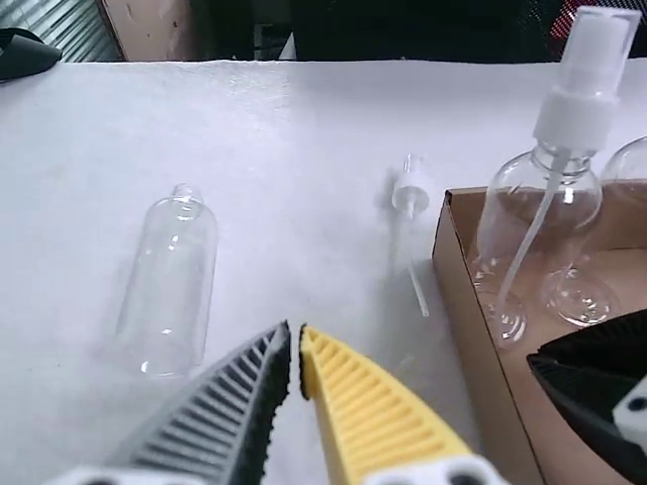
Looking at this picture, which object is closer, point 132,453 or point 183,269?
point 132,453

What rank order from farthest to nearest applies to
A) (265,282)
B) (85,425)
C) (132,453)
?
(265,282) > (85,425) > (132,453)

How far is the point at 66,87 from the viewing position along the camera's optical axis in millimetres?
406

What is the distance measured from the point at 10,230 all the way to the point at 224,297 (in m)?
0.153

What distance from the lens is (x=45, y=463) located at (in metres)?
0.195

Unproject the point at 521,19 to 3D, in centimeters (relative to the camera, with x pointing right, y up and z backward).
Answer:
(20.8, 23.8, -48.5)

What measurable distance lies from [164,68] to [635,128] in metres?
0.398

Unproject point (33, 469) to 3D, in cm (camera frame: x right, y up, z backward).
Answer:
(-12.4, -9.6, -19.3)

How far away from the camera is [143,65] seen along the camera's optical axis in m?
0.429

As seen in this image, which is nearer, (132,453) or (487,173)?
(132,453)

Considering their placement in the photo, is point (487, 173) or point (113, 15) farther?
point (113, 15)

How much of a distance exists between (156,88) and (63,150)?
0.099 meters

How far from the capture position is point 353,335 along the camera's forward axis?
0.767 feet

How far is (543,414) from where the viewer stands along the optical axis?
20.5 cm

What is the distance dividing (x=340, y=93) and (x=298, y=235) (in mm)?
166

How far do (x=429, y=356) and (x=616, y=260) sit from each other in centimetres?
12.4

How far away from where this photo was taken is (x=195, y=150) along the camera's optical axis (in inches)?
13.49

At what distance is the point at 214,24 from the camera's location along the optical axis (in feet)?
4.490

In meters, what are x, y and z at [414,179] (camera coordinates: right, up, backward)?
(0.059, 0.042, -0.295)

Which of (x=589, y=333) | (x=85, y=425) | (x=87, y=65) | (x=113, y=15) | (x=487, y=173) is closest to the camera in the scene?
(x=589, y=333)

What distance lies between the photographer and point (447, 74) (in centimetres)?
40.5

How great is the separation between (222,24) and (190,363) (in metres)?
1.386

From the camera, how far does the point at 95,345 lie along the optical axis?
0.234 meters
